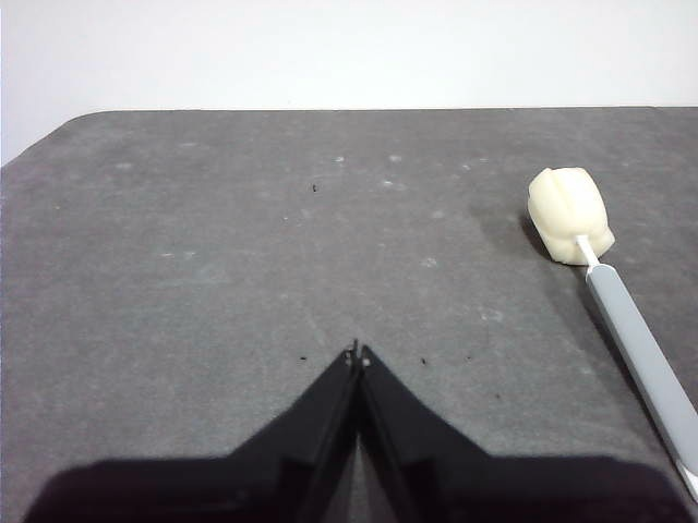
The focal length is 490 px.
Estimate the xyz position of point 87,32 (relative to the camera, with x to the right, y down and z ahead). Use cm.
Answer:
(-35.1, -30.0, 64.7)

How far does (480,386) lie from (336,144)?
0.41m

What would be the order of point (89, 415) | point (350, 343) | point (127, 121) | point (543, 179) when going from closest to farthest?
point (89, 415), point (350, 343), point (543, 179), point (127, 121)

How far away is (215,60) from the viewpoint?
67.4cm

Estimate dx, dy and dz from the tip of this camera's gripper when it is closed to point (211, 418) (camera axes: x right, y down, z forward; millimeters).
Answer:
(-76, 54, 125)

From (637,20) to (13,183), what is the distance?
788mm

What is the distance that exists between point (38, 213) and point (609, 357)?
1.552 feet

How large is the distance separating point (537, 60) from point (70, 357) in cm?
67.4

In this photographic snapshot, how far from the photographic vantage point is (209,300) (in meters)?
0.34

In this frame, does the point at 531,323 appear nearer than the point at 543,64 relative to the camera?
Yes

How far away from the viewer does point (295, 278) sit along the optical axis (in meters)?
0.36

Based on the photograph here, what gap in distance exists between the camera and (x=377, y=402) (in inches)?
3.84

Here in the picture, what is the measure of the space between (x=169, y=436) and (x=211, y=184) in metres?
0.31

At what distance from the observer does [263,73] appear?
2.252ft

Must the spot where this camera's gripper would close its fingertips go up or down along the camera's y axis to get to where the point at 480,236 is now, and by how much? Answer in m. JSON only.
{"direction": "up", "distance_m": 0.048}

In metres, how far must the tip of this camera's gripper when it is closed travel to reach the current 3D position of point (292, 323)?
0.19

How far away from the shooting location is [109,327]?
1.040 ft

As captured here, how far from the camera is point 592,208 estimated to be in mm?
371

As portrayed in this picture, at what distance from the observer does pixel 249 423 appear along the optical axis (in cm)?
25.5

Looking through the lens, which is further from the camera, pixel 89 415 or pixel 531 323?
pixel 531 323

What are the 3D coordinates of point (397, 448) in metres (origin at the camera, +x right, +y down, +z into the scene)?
(0.007, 0.030, 0.081)

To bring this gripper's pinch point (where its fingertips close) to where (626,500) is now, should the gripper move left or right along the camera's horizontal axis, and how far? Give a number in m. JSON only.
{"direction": "right", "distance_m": 0.028}

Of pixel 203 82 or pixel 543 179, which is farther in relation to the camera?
pixel 203 82

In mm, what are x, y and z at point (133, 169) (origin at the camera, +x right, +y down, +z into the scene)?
(-239, -100, 532)

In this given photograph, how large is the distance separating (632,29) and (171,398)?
743 millimetres

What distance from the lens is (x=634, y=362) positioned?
0.28 meters

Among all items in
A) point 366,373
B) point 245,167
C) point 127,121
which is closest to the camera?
point 366,373
